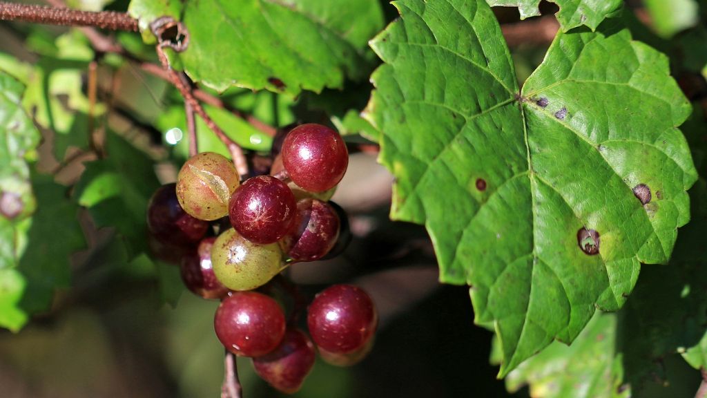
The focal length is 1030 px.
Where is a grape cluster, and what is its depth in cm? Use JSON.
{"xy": [264, 251], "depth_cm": 21.0}
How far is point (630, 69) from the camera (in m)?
0.220
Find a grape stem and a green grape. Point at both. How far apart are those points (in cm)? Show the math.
Grape stem: pixel (202, 113), depth ≈ 22.3 cm
Green grape: pixel (244, 261), depth ≈ 20.8 cm
Offset in the image plane ≈ 3.3 cm
Depth offset = 22.3 - 20.8 = 1.5 cm
Straight-line distance = sqrt(offset in the image plane^2 + depth offset^2) = sqrt(3.3^2 + 1.5^2) = 3.6 cm
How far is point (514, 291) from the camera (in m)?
0.195
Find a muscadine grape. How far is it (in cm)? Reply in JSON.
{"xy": [249, 323], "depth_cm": 21.2}
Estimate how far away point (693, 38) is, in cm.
26.7
